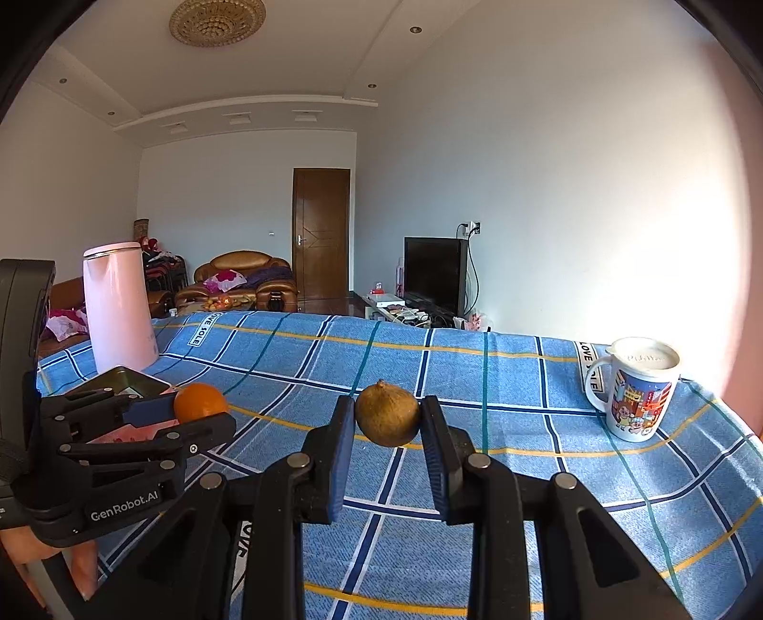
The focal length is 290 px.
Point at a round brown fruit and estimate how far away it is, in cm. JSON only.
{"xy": [387, 416], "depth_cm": 10.7}
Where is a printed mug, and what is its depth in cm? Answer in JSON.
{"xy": [629, 377], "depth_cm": 21.8}
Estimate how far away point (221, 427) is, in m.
0.143
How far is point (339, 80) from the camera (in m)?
2.406
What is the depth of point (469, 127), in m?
1.500
